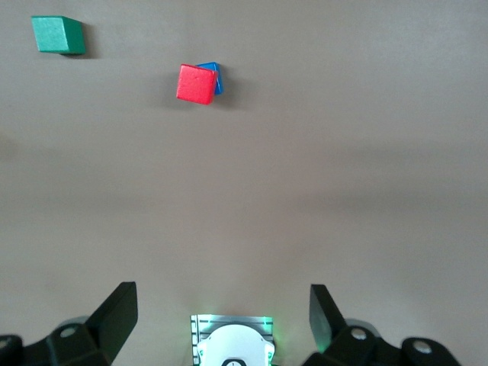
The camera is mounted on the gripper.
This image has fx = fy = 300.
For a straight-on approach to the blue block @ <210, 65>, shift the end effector 4.2 cm left and 21.2 cm up.
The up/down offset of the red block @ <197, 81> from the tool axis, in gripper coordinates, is 17.6 cm up.
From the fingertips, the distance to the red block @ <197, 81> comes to 34.1 cm.
